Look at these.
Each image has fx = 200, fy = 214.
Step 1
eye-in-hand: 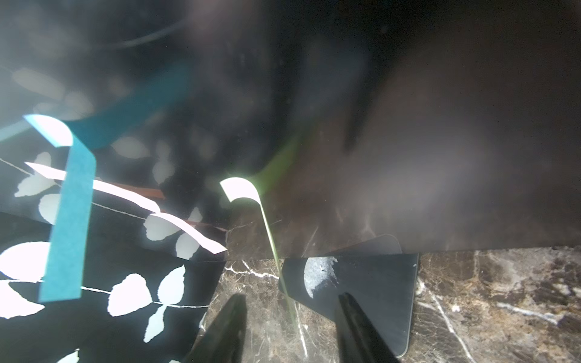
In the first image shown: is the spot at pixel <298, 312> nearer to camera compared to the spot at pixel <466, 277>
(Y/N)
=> N
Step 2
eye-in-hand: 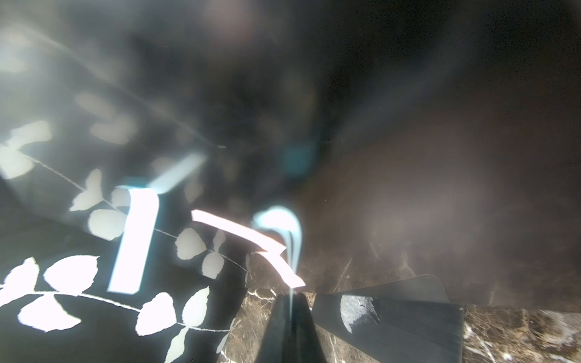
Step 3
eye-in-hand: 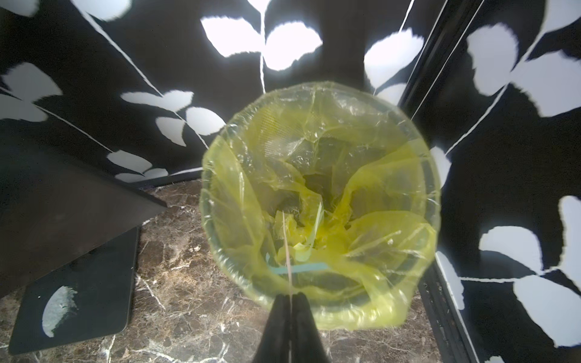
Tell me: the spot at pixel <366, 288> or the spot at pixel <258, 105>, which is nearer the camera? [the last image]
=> The spot at pixel <366, 288>, it seems.
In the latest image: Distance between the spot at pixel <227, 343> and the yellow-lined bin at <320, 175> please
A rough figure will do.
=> 34 cm or so.
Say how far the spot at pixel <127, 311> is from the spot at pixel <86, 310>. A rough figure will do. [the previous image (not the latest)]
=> 7 cm
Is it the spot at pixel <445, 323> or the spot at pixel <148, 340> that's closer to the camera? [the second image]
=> Looks like the spot at pixel <445, 323>.
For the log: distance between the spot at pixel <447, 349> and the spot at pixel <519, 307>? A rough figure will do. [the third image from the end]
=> Roughly 9 cm in a straight line.
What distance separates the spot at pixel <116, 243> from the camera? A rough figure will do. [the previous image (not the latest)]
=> Looks like 47 cm.
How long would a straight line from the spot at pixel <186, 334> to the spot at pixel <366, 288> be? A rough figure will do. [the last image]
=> That's roughly 41 cm.
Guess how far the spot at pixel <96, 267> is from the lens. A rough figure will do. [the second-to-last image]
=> 45 cm from the camera.
